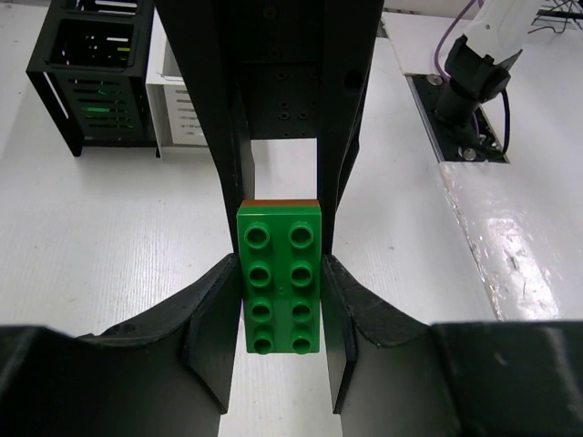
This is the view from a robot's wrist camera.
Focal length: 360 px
camera to the spot at (66, 257) distance pls
A rough figure will do.
39 centimetres
Kindly provide the distance between the spot at (253, 122) and the spot at (293, 350). A rough figure will do.
12 centimetres
Please estimate how far the spot at (478, 29) lies from the spot at (358, 248). A rough figure will do.
32 centimetres
Nearer to camera: the spot at (56, 298), or the spot at (253, 122)?
the spot at (253, 122)
Compute the depth of the spot at (478, 29) in camera coordinates. A rough figure will do.
46 centimetres
Which of the spot at (292, 39) and the spot at (358, 248) is at the greater distance from the camera?
the spot at (358, 248)
How far into the scene is the spot at (293, 350), counting from the camera? A rough figure will do.
15 centimetres
